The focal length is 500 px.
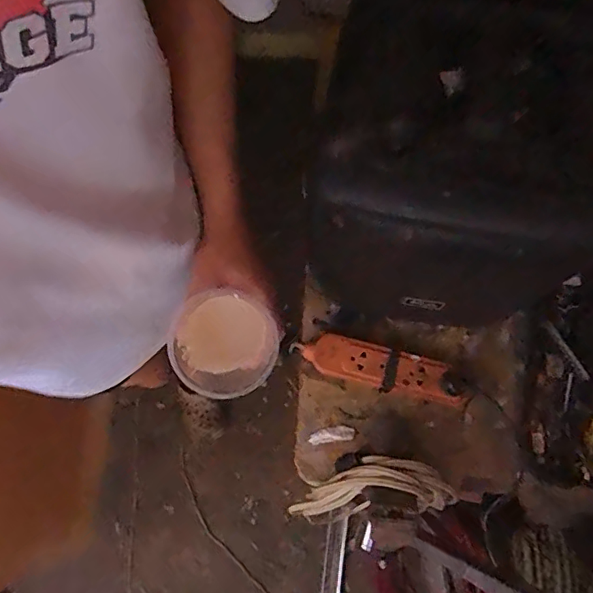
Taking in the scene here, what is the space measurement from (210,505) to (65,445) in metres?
0.39

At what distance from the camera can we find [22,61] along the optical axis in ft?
0.78

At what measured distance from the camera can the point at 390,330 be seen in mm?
695

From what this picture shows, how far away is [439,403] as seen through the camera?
659 mm

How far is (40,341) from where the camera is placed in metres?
0.41

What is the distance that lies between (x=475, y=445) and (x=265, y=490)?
2.512 ft

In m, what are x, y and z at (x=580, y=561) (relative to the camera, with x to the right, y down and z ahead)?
(0.387, 0.362, 0.686)

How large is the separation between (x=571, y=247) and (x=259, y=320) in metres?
0.43

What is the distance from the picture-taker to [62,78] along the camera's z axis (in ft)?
0.86

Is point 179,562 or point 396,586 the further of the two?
point 179,562

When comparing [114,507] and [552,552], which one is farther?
[114,507]

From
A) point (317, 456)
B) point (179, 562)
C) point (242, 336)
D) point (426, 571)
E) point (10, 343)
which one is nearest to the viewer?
point (10, 343)

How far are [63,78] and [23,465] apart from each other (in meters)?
1.12

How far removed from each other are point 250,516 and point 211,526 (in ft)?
0.32

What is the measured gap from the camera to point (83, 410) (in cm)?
127.8

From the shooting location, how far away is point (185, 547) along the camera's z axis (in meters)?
1.22

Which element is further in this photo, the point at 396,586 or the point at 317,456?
the point at 396,586

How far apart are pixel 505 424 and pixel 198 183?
481mm

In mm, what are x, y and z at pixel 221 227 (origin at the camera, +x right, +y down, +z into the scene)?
(-74, -68, 494)

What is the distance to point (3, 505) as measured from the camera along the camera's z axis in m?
1.08

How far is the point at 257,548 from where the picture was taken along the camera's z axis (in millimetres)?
1234

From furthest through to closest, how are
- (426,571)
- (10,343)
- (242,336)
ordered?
(426,571) → (242,336) → (10,343)

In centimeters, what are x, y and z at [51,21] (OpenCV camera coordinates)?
(-11.3, -12.7, 23.3)
